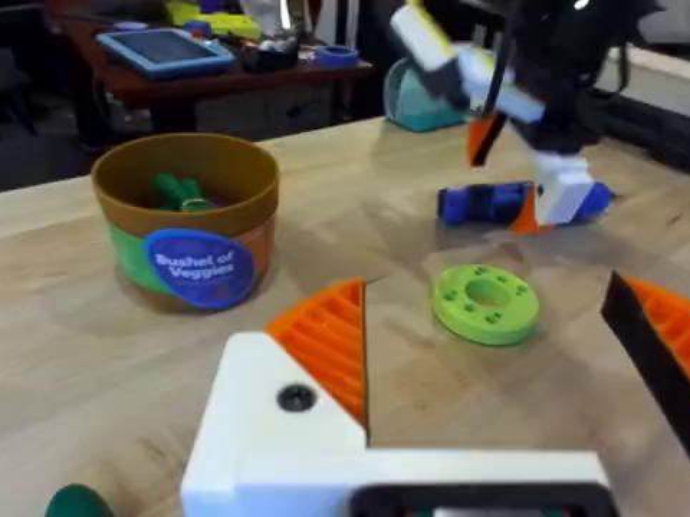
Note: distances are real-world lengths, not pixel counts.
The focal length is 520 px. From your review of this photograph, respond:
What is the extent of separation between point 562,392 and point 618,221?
0.314 metres

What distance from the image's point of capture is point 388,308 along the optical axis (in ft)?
1.452

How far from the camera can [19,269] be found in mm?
443

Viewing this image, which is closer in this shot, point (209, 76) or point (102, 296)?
point (102, 296)

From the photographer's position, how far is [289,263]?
484mm

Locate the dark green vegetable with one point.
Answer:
[79, 503]

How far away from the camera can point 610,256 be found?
54.2cm

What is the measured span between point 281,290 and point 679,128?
2.101 ft

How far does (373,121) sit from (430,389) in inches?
21.06

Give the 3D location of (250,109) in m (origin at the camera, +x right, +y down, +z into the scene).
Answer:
(-0.488, -0.773, 2.750)

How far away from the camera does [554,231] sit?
0.575 meters

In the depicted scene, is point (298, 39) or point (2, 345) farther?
point (298, 39)

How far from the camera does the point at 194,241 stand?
36.4 centimetres

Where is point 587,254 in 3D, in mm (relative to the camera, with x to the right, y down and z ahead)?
(254, -4, 541)

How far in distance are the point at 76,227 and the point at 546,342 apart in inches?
17.13

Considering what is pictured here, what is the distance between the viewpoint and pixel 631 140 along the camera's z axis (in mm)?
804

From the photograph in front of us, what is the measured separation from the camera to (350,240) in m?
0.525

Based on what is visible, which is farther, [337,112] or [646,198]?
[337,112]
